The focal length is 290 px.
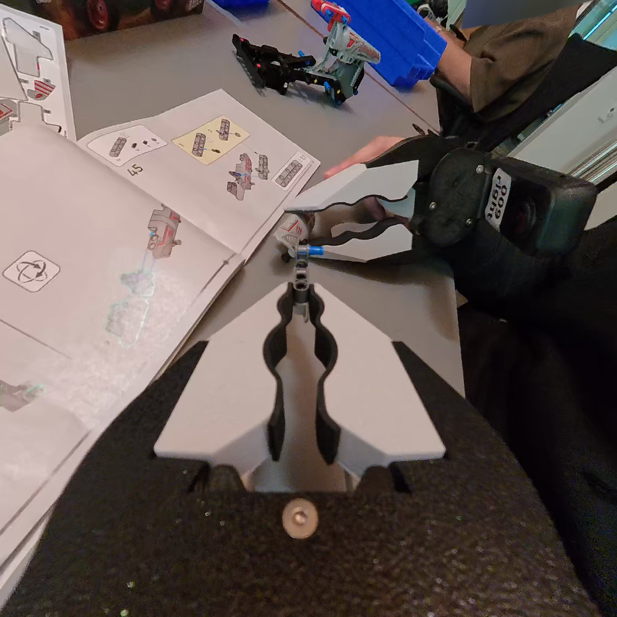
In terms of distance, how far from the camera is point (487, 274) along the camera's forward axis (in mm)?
335

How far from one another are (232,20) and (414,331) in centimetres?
49.3

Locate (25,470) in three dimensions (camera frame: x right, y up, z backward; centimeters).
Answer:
(-10.4, -6.0, -10.4)

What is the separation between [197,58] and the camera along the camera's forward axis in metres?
0.323

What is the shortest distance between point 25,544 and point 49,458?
27mm

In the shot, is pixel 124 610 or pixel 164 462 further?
pixel 164 462

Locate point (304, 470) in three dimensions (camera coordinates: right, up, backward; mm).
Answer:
(-2, -88, -155)

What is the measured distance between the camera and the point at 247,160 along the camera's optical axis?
0.271 metres

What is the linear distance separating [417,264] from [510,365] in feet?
0.449

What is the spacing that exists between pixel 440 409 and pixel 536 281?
13.23 inches

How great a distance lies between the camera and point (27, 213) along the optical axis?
5.45 inches

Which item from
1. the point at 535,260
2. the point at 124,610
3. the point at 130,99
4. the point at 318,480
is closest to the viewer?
the point at 124,610

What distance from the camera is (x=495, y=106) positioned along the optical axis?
3.321 feet

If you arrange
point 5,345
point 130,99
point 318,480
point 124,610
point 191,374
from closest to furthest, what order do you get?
point 124,610 < point 191,374 < point 5,345 < point 318,480 < point 130,99

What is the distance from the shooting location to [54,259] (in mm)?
137

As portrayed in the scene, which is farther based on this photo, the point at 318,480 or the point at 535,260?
the point at 535,260

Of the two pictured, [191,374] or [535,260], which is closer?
[191,374]

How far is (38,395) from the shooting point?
11.6 cm

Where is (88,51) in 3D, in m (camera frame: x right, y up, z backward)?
(-0.180, 0.209, -0.242)

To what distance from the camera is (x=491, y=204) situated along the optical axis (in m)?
0.234

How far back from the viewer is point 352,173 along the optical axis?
212 millimetres

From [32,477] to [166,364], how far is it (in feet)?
0.202

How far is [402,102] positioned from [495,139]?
2.174 ft
